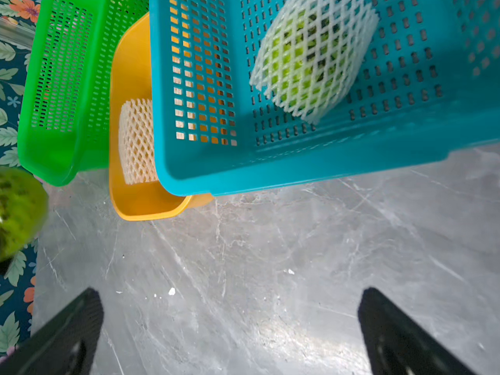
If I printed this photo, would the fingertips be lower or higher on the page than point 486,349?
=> higher
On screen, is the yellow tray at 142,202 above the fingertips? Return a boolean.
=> true
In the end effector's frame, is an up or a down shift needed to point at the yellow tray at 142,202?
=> down
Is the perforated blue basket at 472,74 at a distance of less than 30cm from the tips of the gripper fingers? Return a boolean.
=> true
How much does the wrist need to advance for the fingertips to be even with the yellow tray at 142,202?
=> ~22.7cm
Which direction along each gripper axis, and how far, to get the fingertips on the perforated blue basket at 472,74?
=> 17.3cm to the right, then 5.2cm up, then 12.5cm forward
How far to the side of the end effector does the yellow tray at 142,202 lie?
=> 11.1cm to the left
